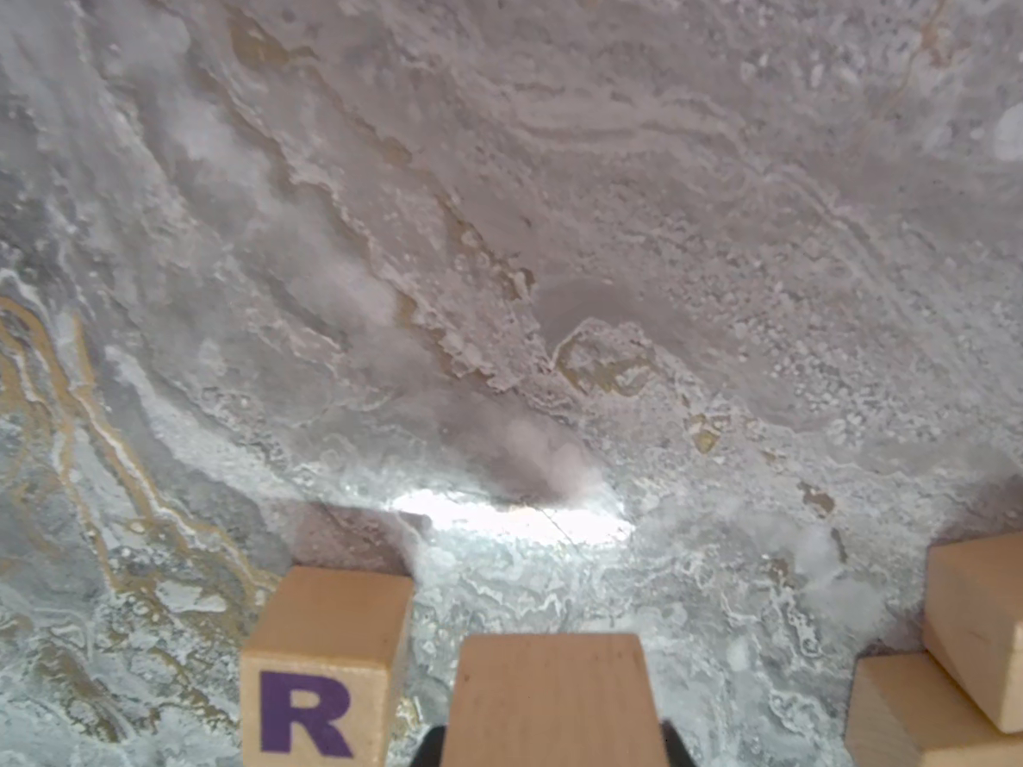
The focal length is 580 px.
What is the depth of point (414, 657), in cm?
15.2
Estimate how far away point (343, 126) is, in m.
0.111
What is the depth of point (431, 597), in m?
0.146
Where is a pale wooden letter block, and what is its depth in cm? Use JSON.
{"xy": [321, 657], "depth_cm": 11.5}
